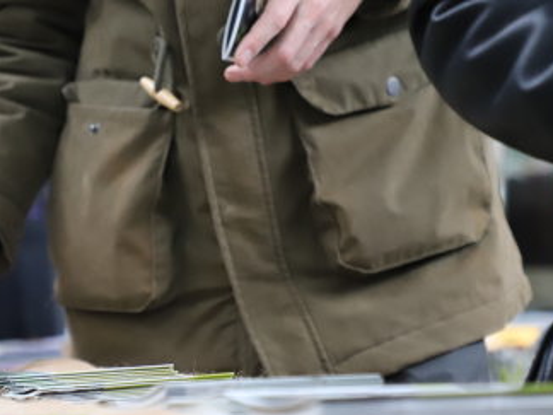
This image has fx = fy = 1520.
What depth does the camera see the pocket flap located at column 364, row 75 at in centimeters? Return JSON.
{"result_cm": 172}
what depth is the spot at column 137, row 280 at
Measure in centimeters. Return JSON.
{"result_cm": 177}
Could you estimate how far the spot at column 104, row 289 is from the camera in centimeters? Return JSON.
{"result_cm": 179}
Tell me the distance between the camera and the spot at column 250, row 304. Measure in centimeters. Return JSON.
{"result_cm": 174}
